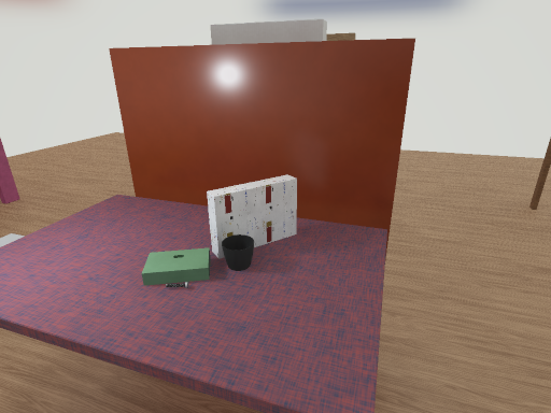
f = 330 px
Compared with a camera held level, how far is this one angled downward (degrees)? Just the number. 22
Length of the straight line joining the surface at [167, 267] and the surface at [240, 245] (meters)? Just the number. 0.190
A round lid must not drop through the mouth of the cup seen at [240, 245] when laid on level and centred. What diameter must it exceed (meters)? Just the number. 0.079
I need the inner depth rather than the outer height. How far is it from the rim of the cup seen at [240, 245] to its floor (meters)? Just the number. 0.062
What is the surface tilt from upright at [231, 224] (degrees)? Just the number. 0
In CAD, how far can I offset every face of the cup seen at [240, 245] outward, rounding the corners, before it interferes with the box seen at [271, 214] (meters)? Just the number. 0.013
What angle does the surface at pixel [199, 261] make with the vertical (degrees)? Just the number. 90
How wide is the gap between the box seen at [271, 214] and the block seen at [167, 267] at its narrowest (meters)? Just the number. 0.018
